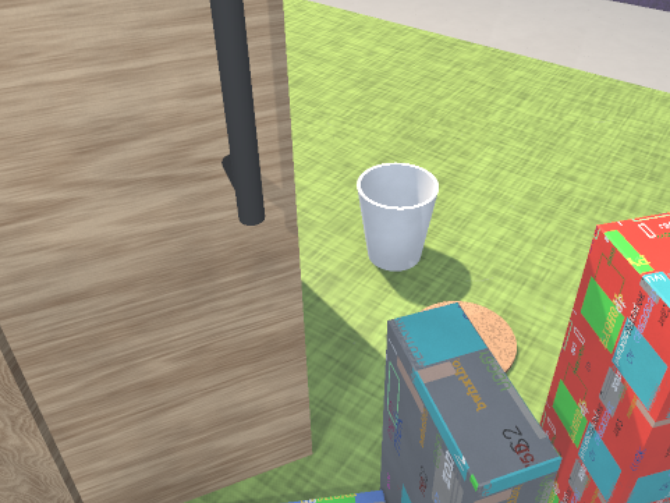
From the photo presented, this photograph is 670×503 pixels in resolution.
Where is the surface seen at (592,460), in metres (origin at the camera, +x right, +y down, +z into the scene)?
(0.129, 0.105, 0.335)

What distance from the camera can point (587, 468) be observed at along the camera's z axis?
34.2cm

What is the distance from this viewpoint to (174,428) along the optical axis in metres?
0.392

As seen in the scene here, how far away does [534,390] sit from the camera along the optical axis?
50.2 centimetres

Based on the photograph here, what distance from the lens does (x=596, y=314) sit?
0.307 m

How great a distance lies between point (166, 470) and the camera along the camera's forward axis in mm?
412

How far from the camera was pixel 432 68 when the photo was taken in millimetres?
925

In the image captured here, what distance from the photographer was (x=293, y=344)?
0.388m

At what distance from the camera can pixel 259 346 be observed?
37.7 centimetres

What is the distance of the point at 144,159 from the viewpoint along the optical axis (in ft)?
0.923
